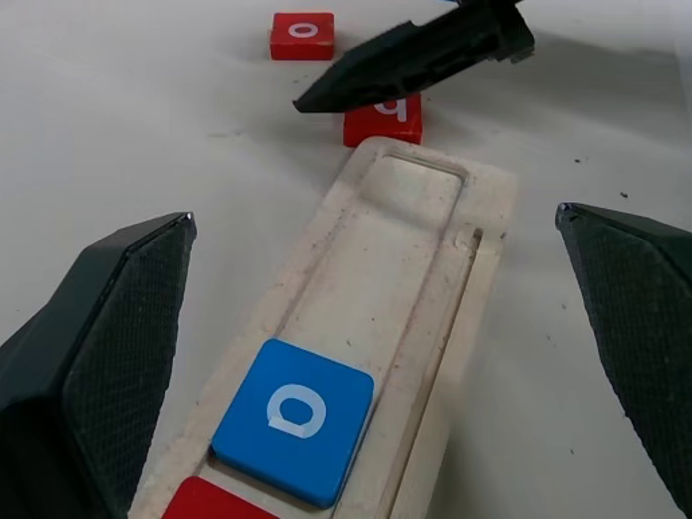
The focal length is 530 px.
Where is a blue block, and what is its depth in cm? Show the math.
Location: (291, 425)
Edges: (268, 482), (326, 358)
Size in the image = sqrt((326 - 268)^2 + (482 - 358)^2) = 137 px
Actual size ≈ 3.1 cm
Distance = focal length * actual size / size in the image = 530 * 3.1 / 137 = 12.0 cm
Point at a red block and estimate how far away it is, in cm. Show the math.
Location: (302, 36)
Edges: (271, 36), (333, 36)
Size in the image = 333 - 271 = 62 px
Actual size ≈ 2.9 cm
Distance = focal length * actual size / size in the image = 530 * 2.9 / 62 = 24.8 cm
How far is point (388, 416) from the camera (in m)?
0.127
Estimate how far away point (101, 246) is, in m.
0.079
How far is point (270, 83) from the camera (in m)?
0.237
